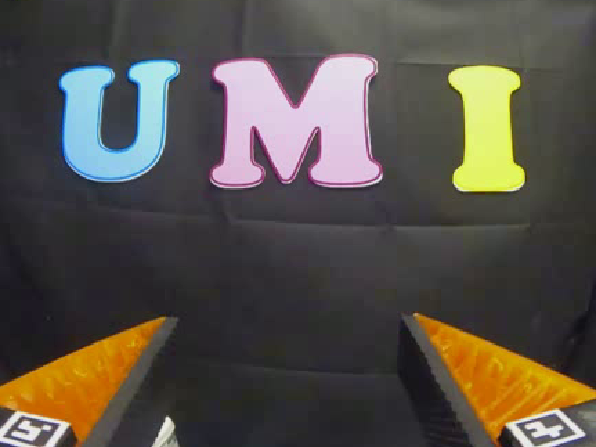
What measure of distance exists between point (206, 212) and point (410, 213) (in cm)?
43.5

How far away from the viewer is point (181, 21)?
0.966 metres

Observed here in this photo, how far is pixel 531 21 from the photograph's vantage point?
3.103 feet

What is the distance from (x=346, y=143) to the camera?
95.0 centimetres

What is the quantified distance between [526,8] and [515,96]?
30.0 centimetres

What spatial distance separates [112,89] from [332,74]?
52.5cm

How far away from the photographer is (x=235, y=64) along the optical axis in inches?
37.60

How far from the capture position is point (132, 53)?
0.970 m

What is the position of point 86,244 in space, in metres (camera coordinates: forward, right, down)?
(1.003, -0.500, 0.075)

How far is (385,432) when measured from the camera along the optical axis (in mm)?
999

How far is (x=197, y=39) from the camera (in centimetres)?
96.4

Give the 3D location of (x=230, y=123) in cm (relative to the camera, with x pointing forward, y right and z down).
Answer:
(95.7, -14.9, -24.6)

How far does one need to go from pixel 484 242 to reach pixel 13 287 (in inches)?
46.80

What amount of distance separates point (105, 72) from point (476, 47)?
907 mm

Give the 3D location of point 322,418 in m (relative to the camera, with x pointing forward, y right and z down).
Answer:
(1.001, 0.058, 0.545)

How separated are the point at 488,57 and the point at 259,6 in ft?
1.895

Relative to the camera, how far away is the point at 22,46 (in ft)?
3.218

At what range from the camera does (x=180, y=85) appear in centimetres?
96.5
